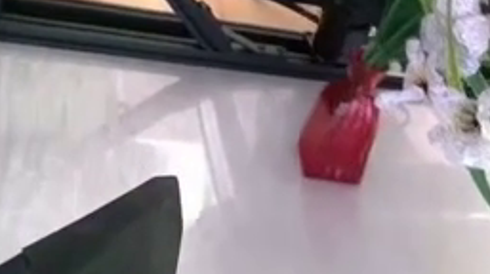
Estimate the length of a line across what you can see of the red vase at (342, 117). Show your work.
True span ≈ 6.0 cm
Edges: (313, 108), (376, 129)
Span in pixels = √((376 - 313)² + (129 - 108)²) = 66 px
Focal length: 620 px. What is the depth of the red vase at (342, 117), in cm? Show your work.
Distance = focal length · true span / span in pixels = 620 · 6.0 / 66 = 56.4 cm
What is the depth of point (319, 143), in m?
0.532
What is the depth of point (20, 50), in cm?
57.4
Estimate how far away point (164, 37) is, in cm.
64.7
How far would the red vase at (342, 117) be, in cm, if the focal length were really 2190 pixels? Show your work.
Distance = focal length · true span / span in pixels = 2190 · 6.0 / 66 = 199.1 cm
